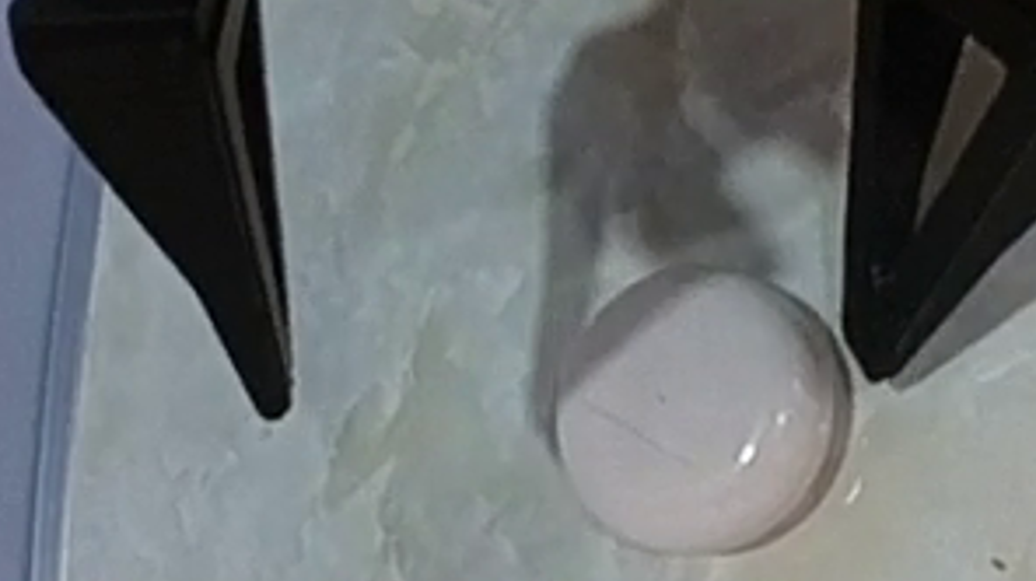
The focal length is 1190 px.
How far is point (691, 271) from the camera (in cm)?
21.0
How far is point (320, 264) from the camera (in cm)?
27.8
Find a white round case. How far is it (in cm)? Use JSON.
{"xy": [705, 414], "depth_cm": 19.7}
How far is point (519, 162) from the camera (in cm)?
25.3
